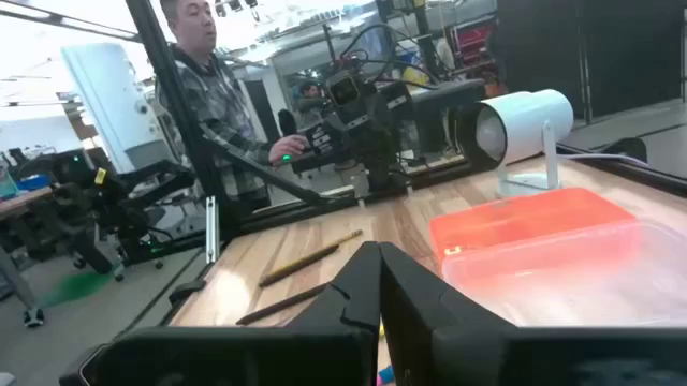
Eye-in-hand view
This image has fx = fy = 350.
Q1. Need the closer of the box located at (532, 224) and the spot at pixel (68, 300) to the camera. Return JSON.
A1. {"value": "box located at (532, 224)"}

